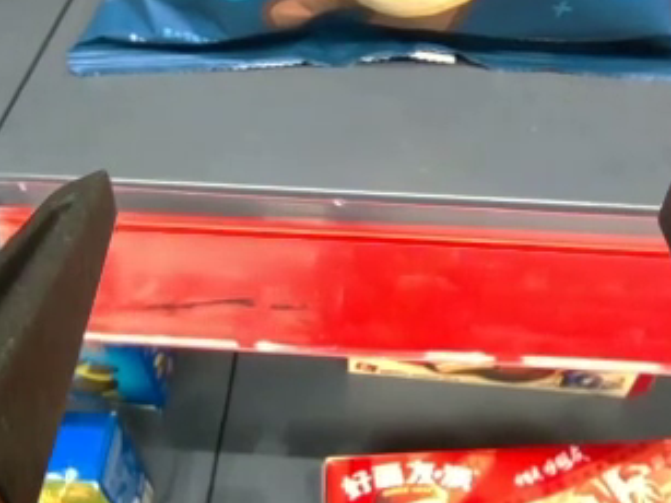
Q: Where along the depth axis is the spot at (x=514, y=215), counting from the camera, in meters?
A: approximately 0.194 m
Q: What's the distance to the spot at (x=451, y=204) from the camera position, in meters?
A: approximately 0.195 m
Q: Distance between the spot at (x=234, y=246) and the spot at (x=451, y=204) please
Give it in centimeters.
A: approximately 6.1 cm
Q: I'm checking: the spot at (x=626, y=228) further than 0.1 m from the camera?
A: yes
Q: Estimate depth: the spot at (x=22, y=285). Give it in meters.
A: approximately 0.094 m
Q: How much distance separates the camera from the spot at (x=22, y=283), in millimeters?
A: approximately 94 mm
